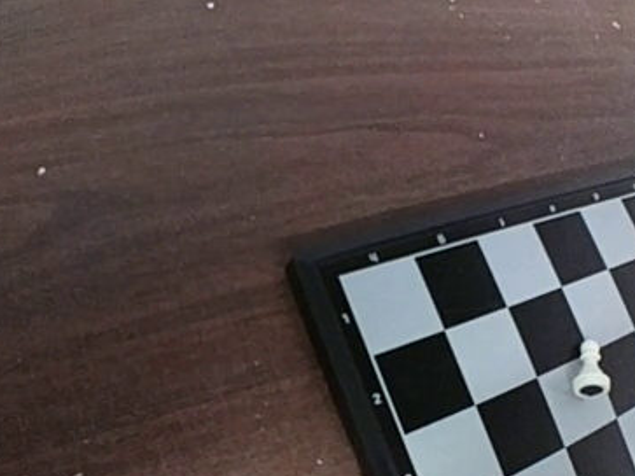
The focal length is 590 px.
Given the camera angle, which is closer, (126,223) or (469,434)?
(469,434)

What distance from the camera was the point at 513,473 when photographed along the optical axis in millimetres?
205

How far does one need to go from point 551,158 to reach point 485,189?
0.052m

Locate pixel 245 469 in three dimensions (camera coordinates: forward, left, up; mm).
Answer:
(202, 27, -84)

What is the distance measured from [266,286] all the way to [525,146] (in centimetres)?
15.9

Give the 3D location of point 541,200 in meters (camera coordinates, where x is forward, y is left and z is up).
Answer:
(0.262, -0.104, 0.019)

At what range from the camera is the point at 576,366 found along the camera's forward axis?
0.753 ft

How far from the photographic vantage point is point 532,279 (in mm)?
242

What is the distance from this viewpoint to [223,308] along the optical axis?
22.6cm

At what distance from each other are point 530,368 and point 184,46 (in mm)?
217

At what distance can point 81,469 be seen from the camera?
0.621 feet

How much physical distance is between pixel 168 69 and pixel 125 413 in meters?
0.158

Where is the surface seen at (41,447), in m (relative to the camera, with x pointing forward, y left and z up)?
(0.189, 0.102, -0.073)

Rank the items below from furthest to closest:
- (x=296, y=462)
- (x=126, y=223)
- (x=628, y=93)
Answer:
(x=628, y=93)
(x=126, y=223)
(x=296, y=462)

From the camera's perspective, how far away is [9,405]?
19.2 centimetres

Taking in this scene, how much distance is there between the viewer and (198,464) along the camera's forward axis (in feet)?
0.654

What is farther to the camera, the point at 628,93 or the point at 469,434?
the point at 628,93

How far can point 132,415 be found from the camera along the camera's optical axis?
0.661 ft

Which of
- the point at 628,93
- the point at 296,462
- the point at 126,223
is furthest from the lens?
the point at 628,93

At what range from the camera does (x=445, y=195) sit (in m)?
0.270

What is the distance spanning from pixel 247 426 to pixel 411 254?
93 mm

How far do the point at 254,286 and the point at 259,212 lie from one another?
33mm

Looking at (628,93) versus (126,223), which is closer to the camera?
(126,223)
